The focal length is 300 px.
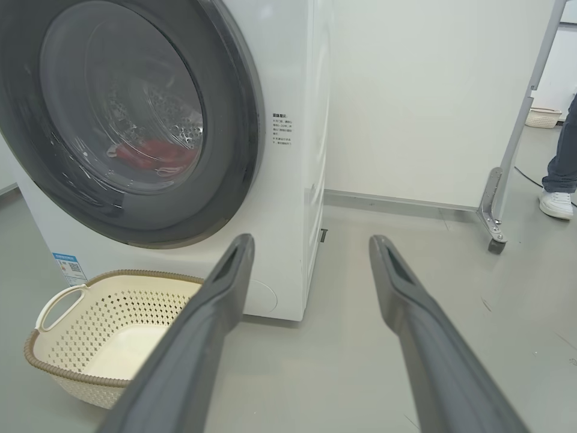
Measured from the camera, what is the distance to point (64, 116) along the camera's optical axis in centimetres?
52.9

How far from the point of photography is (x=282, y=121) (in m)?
0.44

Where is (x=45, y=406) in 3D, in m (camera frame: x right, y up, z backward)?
(-0.433, -0.337, -0.501)

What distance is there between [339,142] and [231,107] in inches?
26.00

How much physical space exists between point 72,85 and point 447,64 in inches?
35.11

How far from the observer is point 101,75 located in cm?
51.1

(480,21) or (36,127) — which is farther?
(480,21)

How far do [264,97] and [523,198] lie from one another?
4.457ft

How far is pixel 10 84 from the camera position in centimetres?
48.0

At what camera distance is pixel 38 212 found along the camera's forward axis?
618 mm

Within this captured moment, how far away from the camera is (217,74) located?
1.300ft

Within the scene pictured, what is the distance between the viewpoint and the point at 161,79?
49.3 cm

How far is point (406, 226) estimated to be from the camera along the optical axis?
3.480ft

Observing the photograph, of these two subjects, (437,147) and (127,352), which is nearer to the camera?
(127,352)

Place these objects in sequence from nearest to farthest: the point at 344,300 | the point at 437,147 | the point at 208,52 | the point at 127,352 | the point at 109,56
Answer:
the point at 208,52, the point at 109,56, the point at 127,352, the point at 344,300, the point at 437,147

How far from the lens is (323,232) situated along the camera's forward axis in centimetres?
101.4

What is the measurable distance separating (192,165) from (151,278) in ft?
0.86

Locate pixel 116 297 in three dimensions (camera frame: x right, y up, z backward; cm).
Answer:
(-36.1, -17.0, -62.2)

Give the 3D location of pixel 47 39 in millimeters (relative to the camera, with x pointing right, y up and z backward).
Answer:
(-367, 269, -465)

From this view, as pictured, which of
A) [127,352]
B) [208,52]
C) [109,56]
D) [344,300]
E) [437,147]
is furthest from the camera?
[437,147]

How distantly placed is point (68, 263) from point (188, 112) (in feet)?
1.54

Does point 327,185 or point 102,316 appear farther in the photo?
point 327,185

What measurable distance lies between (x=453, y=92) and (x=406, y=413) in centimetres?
84.6
